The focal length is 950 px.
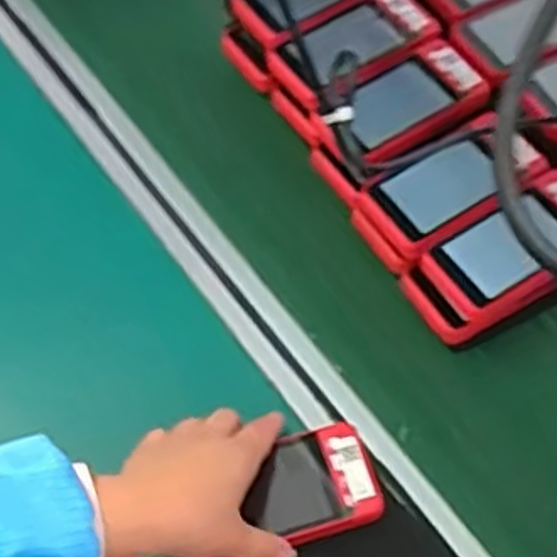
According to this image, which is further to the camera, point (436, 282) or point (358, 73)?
point (358, 73)

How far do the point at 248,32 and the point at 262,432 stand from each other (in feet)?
1.154

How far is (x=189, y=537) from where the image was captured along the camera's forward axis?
1.561ft

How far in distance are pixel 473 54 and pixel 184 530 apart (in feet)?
1.413

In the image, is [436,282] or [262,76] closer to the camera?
[436,282]

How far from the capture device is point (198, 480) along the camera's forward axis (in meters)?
0.484

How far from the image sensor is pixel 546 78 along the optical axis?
2.567 feet

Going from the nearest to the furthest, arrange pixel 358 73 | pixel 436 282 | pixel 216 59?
1. pixel 436 282
2. pixel 358 73
3. pixel 216 59

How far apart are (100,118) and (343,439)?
1.128 ft

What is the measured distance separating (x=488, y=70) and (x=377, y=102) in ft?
0.278

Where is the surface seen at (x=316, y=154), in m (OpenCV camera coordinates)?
(0.029, -0.089, 0.719)

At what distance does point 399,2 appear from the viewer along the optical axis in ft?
2.461

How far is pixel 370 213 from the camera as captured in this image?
66.5 centimetres

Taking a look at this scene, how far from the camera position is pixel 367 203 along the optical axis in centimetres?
66.5

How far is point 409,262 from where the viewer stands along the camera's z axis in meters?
0.646

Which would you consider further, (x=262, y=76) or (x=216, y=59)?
(x=216, y=59)

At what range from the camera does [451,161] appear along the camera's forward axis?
25.47 inches

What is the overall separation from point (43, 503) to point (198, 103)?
1.774 feet

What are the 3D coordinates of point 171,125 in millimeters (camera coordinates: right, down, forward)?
(-95, -134, 893)

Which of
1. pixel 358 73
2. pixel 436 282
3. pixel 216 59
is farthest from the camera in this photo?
pixel 216 59

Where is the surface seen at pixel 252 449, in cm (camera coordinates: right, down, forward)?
(-1.5, 9.7, 53.3)

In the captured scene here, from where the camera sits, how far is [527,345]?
65.4 centimetres

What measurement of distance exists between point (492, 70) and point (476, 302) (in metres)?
0.199
